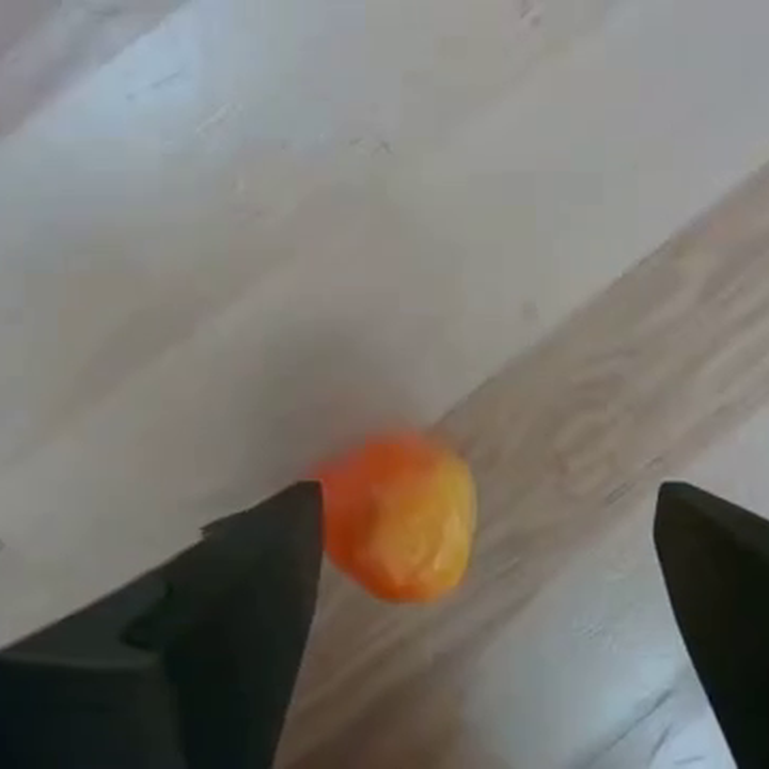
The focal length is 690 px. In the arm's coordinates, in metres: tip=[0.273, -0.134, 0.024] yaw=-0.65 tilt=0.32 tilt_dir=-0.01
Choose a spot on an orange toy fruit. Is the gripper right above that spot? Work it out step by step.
Orange toy fruit: pixel (398, 488)
Where the gripper would land: (473, 485)
Offset right in the image ≈ -0.013 m
Offset up in the image ≈ 0.001 m
Image right, in the arm's axes = (cos(yaw), sin(yaw)) = (cos(-0.65), sin(-0.65)) = (0.796, -0.605)
Image up, in the arm's axes = (-sin(yaw), cos(yaw)) = (0.605, 0.796)
Move = offset right × image right + offset up × image up = -0.013 × (0.796, -0.605) + 0.001 × (0.605, 0.796) = (-0.010, 0.009) m
New position = tip + move = (0.273, -0.134) + (-0.010, 0.009) = (0.263, -0.125) m
Length of the move = √((-0.010)² + 0.009²) = 0.013 m
Lined up (within 0.02 m)? 0.013 < 0.02, so yes
